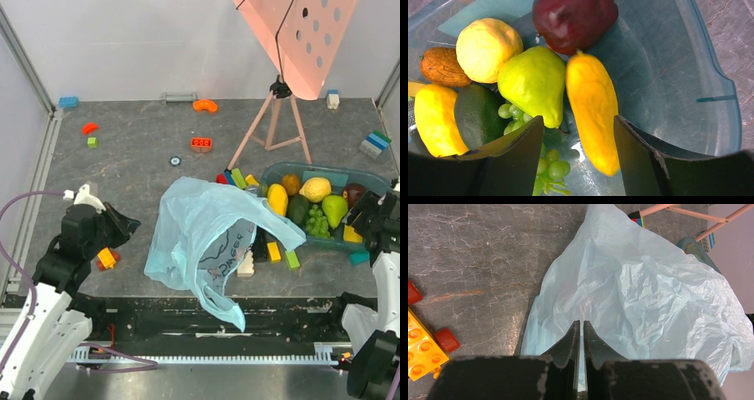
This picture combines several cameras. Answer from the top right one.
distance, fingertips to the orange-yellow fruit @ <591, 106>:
2 cm.
